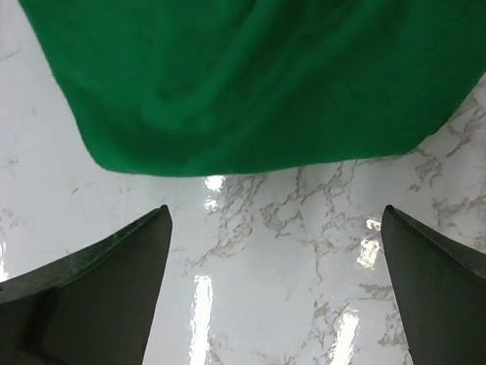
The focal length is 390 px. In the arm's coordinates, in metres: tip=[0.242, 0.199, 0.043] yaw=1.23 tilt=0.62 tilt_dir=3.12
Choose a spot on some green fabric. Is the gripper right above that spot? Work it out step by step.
Green fabric: pixel (208, 49)
Where the gripper would land: (290, 192)
Error right in the picture ≈ -0.032 m
Error up in the picture ≈ 0.064 m
Picture right, in the arm's axes = (cos(yaw), sin(yaw)) = (cos(1.23), sin(1.23)) = (0.334, 0.942)
Picture up, in the arm's axes = (-sin(yaw), cos(yaw)) = (-0.942, 0.334)
Move = error right * picture right + error up * picture up = -0.032 * (0.334, 0.942) + 0.064 * (-0.942, 0.334) = (-0.071, -0.009) m
Goal = tip + move = (0.242, 0.199) + (-0.071, -0.009) = (0.171, 0.190) m
Length of the move = sqrt((-0.071)^2 + (-0.009)^2) = 0.072 m
Lined up (within 0.02 m)? 0.072 >= 0.02, so no
